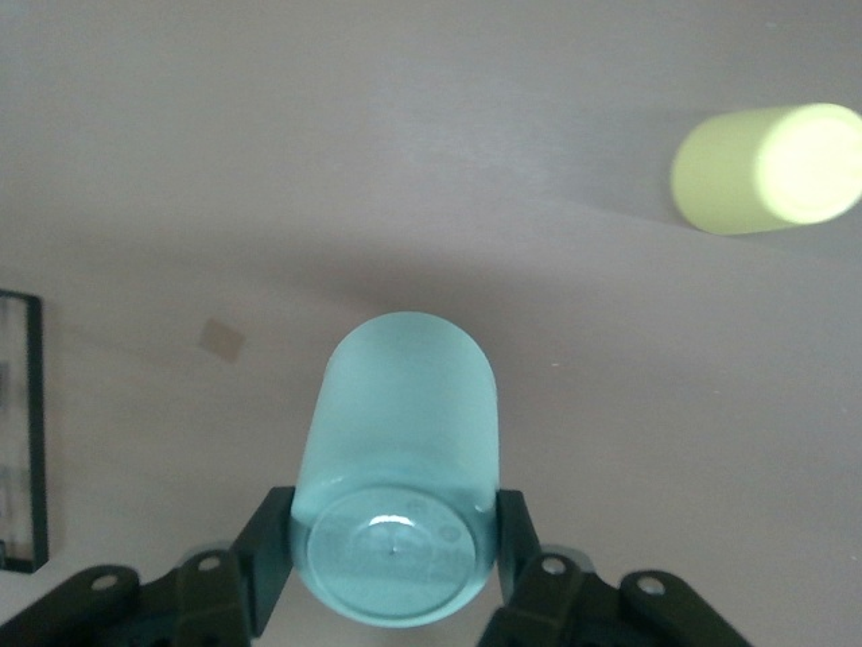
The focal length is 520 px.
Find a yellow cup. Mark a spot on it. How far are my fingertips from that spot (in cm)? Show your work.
Where the fingertips would meet: at (399, 515), depth ≈ 16.4 cm
Yellow cup: at (768, 169), depth ≈ 25.5 cm
Ahead = object depth − fingertip depth = 25.5 − 16.4 = 9.1 cm
Right of the fingertips ≈ 17.6 cm
Down from the fingertips ≈ -13.7 cm
Straight-line distance = √(ahead² + right² + down²) = √(9.1² + 17.6² + (-13.7)²) = 24.1 cm
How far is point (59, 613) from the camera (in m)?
0.098
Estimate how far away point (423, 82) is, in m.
0.328
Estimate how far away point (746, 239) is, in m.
0.340
